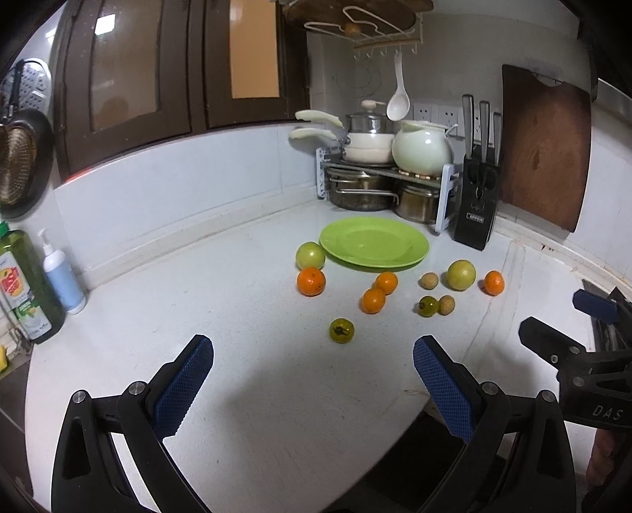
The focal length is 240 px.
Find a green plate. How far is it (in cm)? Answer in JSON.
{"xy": [380, 243], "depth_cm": 48.4}
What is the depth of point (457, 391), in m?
0.06
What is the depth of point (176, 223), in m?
0.50
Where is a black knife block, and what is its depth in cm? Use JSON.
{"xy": [481, 177], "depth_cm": 37.7}
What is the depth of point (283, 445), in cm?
17.4
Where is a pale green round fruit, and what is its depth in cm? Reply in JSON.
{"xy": [310, 255], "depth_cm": 38.7}
